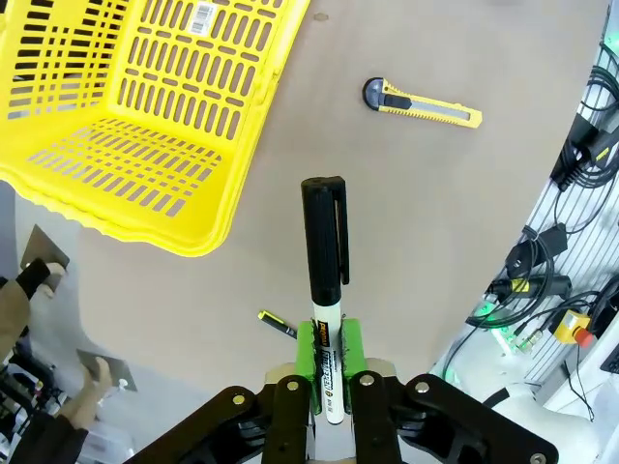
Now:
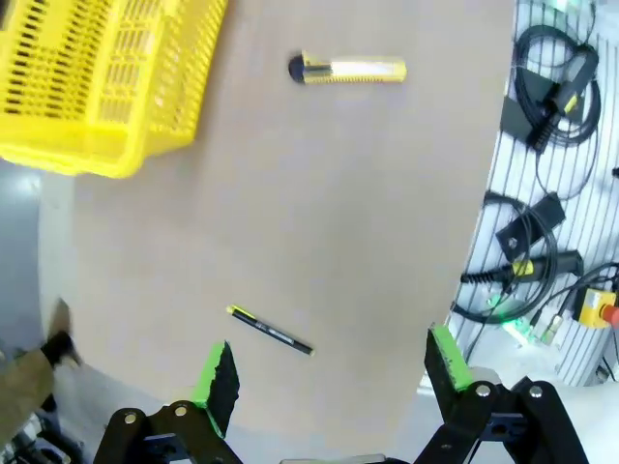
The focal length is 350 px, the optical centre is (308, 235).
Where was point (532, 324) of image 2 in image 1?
[516, 333]
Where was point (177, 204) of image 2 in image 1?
hidden
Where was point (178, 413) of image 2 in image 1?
on the gripper
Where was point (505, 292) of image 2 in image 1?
[500, 303]
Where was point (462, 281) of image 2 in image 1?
hidden
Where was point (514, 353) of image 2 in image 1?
[498, 361]
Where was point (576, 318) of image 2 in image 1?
[552, 333]
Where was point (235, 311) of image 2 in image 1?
[265, 316]
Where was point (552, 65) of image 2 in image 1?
[595, 107]
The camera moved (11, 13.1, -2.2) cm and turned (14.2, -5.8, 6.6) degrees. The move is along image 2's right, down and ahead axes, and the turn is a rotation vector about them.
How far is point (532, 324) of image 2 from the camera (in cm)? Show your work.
Same point in image 1: (516, 333)
Lens distortion: too large to triangulate
Depth by eye ≈ 53.6 cm
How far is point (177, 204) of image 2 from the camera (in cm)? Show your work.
Same point in image 1: hidden, so can't triangulate
Depth by eye ≈ 45.8 cm
